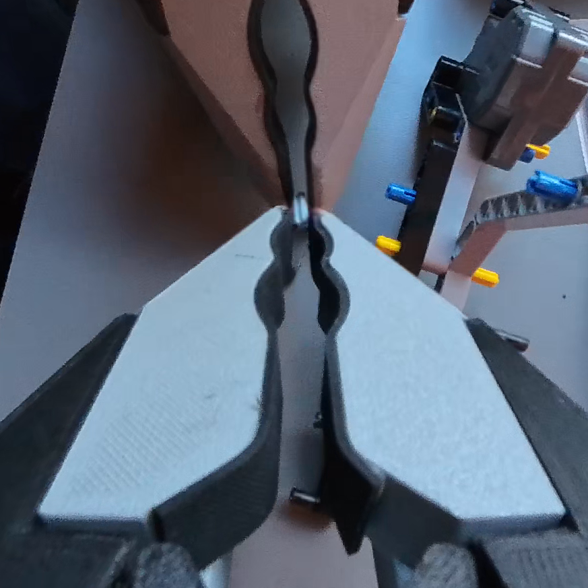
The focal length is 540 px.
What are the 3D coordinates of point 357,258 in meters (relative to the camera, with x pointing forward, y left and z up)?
(0.112, -0.014, 0.008)

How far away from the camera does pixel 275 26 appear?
195mm

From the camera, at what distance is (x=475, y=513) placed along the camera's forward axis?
66mm

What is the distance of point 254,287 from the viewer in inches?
4.06

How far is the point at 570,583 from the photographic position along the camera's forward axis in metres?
0.059

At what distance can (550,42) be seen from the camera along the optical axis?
0.451 feet

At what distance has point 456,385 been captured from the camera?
0.083 meters

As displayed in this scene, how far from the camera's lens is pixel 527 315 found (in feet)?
0.590

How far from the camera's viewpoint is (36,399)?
81mm

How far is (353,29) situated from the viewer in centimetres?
13.1
